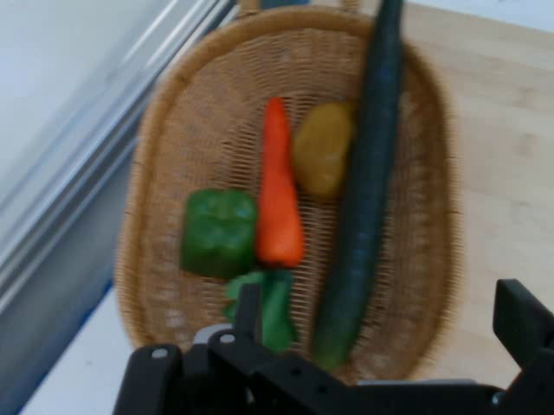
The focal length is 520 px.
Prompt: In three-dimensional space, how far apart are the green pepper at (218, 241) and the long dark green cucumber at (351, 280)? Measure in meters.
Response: Approx. 0.106 m.

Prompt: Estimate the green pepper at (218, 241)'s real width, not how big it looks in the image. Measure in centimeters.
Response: Approx. 5.5 cm.

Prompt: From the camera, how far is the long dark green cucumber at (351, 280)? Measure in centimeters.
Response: Approx. 40.3 cm.

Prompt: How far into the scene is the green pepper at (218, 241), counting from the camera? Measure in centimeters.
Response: Approx. 39.7 cm.

